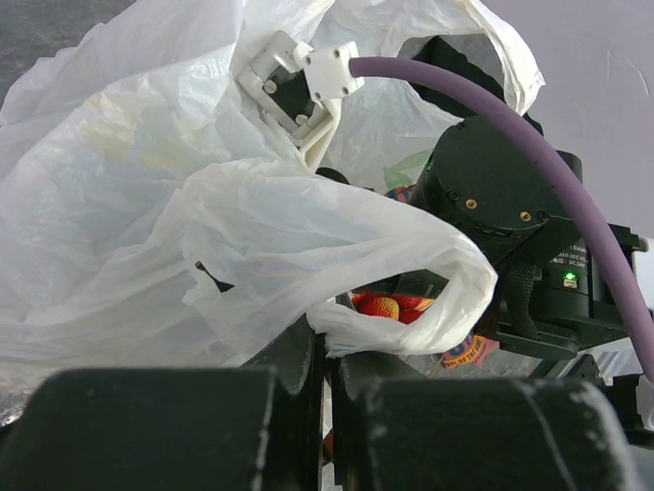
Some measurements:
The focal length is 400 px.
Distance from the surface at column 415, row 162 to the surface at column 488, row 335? 19.8 centimeters
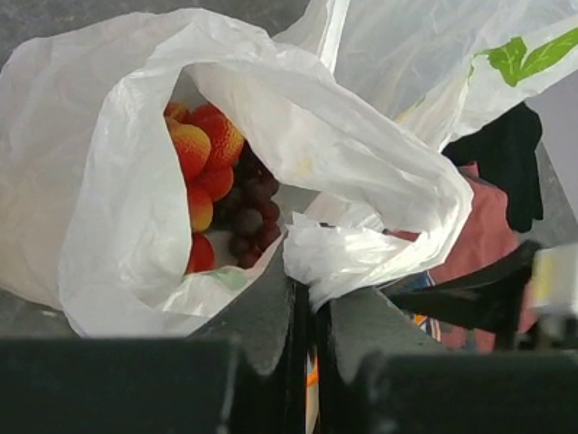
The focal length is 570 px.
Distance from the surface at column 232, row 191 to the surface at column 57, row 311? 14.7 centimeters
